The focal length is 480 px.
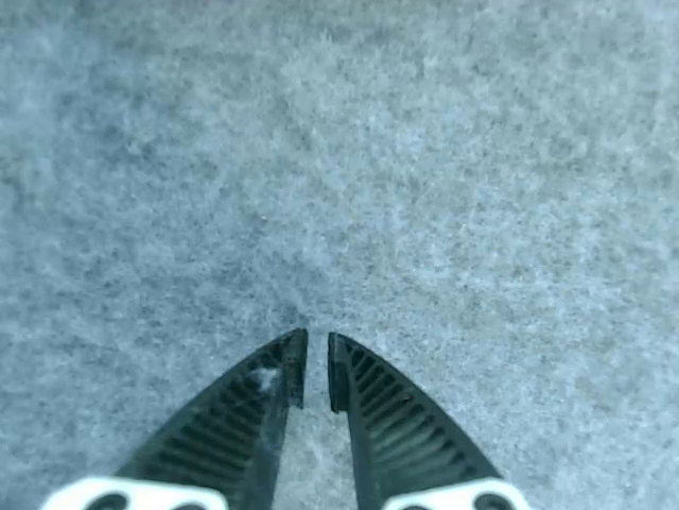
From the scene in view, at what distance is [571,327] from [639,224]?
0.039 meters

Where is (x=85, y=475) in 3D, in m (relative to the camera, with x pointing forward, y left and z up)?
(0.123, 0.068, -0.056)

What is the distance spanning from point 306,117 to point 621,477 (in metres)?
0.139

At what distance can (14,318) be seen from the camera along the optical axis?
0.126 metres

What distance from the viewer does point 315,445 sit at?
12.9cm

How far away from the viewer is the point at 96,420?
0.410 feet

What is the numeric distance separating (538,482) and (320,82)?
5.16 inches

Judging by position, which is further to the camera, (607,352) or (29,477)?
(607,352)

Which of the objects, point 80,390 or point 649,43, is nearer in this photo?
point 80,390

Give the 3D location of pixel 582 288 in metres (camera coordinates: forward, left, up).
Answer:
(0.143, -0.069, -0.010)

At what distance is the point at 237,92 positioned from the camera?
0.457 ft

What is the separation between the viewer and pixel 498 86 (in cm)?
14.7

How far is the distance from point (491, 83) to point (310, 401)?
10.8 centimetres

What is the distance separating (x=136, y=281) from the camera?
13.0 centimetres

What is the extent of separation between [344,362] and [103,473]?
70 millimetres

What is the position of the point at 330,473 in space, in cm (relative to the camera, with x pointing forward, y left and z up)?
(12.9, 0.6, -5.8)

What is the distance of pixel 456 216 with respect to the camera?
141 mm

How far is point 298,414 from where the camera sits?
0.130 meters

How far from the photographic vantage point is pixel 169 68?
13.9cm

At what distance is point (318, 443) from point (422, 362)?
0.036 metres
